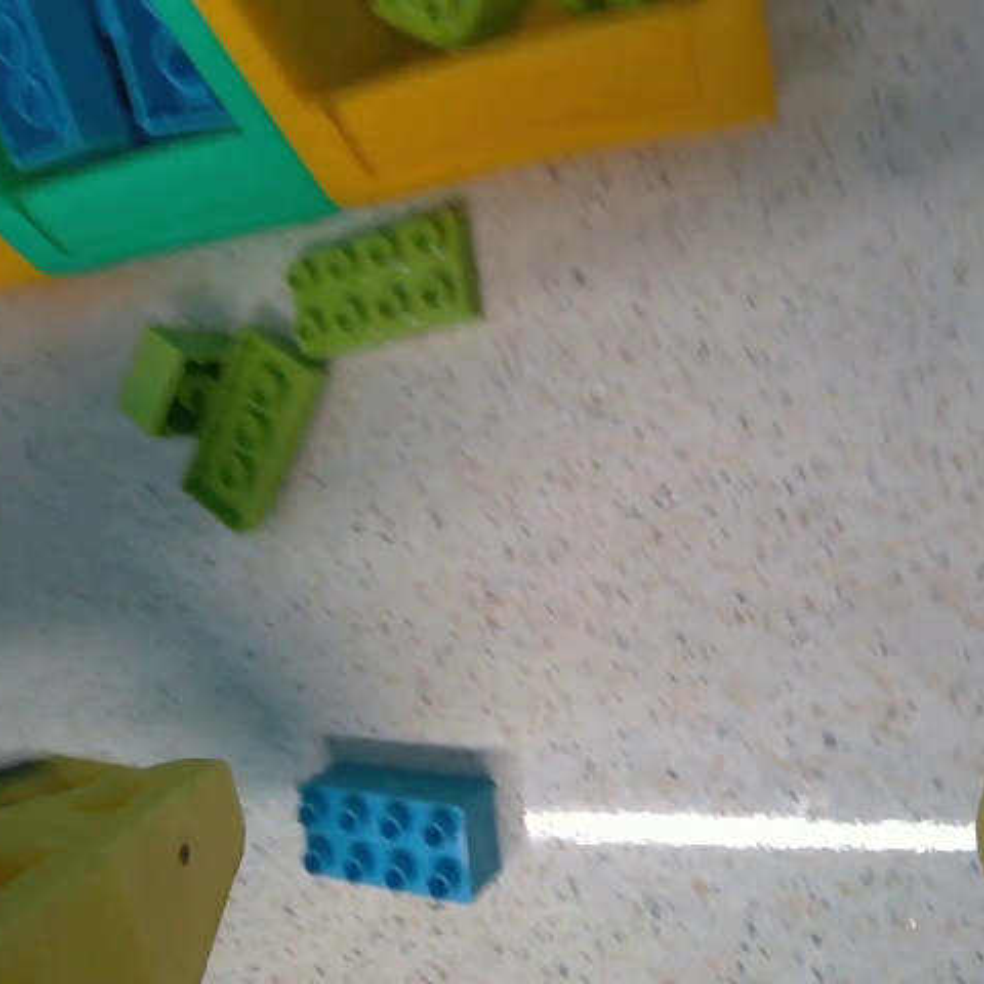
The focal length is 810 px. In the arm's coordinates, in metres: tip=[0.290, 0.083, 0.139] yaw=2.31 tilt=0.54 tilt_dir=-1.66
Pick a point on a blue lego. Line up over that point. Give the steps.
Blue lego: at (390, 829)
Going straight down, the gripper lands at: (791, 597)
Error right in the picture: about -0.118 m
Error up in the picture: about -0.078 m
Picture right, in the arm's axes = (cos(yaw), sin(yaw)) = (cos(2.31), sin(2.31)) = (-0.674, 0.739)
Picture up, in the arm's axes = (-sin(yaw), cos(yaw)) = (-0.739, -0.674)
Move = error right * picture right + error up * picture up = -0.118 * (-0.674, 0.739) + (-0.078) * (-0.739, -0.674) = (0.137, -0.035) m
Goal = tip + move = (0.290, 0.083) + (0.137, -0.035) = (0.427, 0.048) m
Distance to move = sqrt(0.137^2 + (-0.035)^2) = 0.141 m
Already lined up (within 0.02 m)? 0.141 >= 0.02, so no
